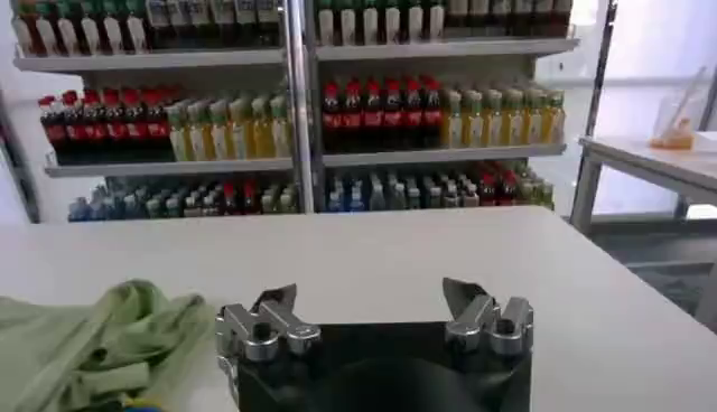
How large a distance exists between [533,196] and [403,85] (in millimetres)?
646

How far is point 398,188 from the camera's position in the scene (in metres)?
1.394

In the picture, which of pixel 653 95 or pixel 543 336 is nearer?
pixel 543 336

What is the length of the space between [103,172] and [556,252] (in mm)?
1461

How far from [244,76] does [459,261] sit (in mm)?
1359

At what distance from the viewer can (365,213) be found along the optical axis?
2.157 feet

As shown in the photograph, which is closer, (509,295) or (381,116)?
(509,295)

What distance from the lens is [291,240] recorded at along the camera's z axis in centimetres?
56.6

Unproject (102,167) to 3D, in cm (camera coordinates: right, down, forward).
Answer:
(-92.9, -16.3, 130.8)

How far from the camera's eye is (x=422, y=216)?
2.097ft

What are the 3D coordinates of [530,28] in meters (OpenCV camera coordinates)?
(0.585, -0.646, 1.287)

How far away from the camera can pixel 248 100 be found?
135.4 centimetres

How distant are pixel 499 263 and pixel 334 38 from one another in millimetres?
1067

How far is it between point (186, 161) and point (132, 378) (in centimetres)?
118.3

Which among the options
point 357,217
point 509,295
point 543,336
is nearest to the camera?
point 543,336

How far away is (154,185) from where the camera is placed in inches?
61.34

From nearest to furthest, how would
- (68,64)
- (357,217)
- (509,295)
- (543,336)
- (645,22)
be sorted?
(543,336), (509,295), (357,217), (68,64), (645,22)

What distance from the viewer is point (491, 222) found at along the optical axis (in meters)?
0.611

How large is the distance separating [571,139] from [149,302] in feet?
6.611

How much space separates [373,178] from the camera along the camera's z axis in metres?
1.498

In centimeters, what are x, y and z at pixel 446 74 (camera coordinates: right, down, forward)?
(35.5, -59.2, 157.8)

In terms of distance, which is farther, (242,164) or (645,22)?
(645,22)

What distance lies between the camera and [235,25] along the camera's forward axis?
1.241 m
